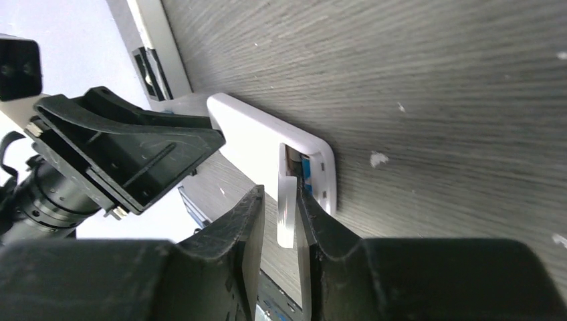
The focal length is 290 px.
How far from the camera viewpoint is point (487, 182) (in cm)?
8.8

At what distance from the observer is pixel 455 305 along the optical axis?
3.1cm

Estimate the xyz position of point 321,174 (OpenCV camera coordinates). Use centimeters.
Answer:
(1.9, 0.7, 14.7)

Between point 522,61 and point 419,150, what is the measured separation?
0.041 m

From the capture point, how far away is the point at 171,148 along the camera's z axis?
211 mm

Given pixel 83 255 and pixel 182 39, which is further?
pixel 182 39

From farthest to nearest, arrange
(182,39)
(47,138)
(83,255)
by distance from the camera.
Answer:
(182,39) → (47,138) → (83,255)

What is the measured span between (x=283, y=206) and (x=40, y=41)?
2.230 ft

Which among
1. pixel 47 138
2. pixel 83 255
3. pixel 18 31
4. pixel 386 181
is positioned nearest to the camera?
pixel 83 255

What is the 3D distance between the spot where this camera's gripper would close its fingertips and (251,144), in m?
0.050

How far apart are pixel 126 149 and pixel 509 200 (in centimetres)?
21.9

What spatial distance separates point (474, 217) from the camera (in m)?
0.096

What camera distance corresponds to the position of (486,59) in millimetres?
76

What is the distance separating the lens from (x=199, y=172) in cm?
44.9

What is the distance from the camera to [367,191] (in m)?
0.137

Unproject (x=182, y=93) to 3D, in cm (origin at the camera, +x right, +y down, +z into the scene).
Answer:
(-10.8, -7.1, 30.1)

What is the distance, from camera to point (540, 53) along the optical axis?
6.6cm

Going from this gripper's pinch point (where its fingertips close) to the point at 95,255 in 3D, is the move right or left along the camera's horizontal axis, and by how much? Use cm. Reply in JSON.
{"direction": "left", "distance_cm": 1.9}

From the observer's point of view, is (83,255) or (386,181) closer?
(83,255)

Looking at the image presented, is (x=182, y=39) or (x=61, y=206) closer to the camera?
(x=61, y=206)

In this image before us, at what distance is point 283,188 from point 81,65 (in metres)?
0.656

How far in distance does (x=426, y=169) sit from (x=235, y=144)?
0.137 m

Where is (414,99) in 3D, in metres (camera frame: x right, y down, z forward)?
(0.044, -0.021, 0.098)

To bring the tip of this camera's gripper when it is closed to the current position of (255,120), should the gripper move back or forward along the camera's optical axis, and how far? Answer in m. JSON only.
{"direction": "forward", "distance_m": 0.025}

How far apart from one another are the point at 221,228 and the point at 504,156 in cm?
8.6

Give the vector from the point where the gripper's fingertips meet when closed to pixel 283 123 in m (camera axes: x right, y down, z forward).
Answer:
(0.002, -0.039, 0.017)

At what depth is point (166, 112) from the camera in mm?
459
